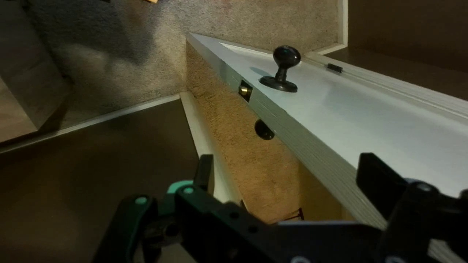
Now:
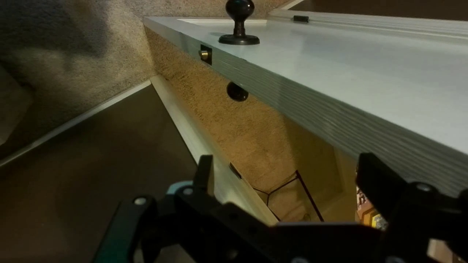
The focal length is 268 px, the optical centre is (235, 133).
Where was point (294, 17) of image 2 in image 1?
[329, 65]
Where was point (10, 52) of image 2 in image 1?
[61, 46]
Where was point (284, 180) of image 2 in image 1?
[285, 215]
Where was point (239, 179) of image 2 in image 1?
hidden
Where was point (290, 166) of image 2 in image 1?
[295, 203]
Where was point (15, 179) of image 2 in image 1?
[35, 163]
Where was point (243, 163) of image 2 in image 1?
[248, 190]
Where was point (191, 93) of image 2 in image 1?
[214, 113]
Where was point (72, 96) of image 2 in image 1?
[105, 95]
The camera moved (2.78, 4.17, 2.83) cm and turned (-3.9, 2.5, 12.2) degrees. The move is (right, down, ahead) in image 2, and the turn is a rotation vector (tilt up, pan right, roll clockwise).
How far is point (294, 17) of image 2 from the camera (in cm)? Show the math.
Match in image 1: (329, 65)
Lens distortion: small
Without the rotation = (329, 65) rotated by (3.9, -2.5, -12.2) degrees = (300, 29)
Parallax in y = 29 - 17 = 12 px
Pixels from centre = 29 - 133 = -104 px
Depth = (focal length · move down - pixels from centre · move ahead) / parallax = (268 · 4.17 - (-104) · 2.83) / 12 = (1117.56 - (-294.32)) / 12 = 1411.88 / 12 = 117.7 cm
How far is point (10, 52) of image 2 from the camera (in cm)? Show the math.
Match in image 1: (61, 46)
Lens distortion: small
Without the rotation = (61, 46) rotated by (3.9, -2.5, -12.2) degrees = (23, 65)
Parallax in x = 23 - 10 = 13 px
Pixels from centre = 23 - 235 = -212 px
Depth = (focal length · move right - pixels from centre · move ahead) / parallax = (268 · 2.78 - (-212) · 2.83) / 13 = (745.04 - (-599.96)) / 13 = 1345 / 13 = 103.5 cm
